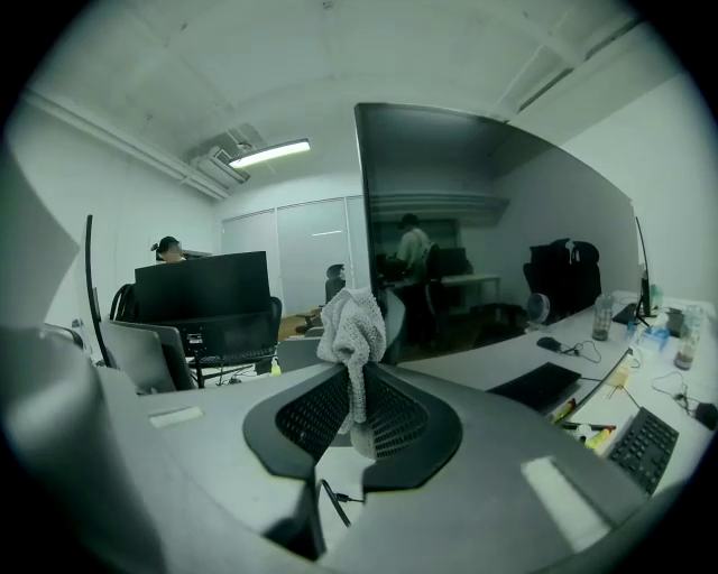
Relative to the camera, the surface at <325, 252> sits at a depth of 2.62 meters.
The surface at <255, 237> lies at roughly 2.62 meters from the camera.
From where the picture was taken, the surface at <350, 153> is about 2.52 meters away.
The surface at <233, 206> lies at roughly 2.59 meters from the camera.
Seen from the camera, the surface at <366, 267> lies at a depth of 2.62 meters.
The distance from the camera to the surface at <328, 141> is 2.50 meters.
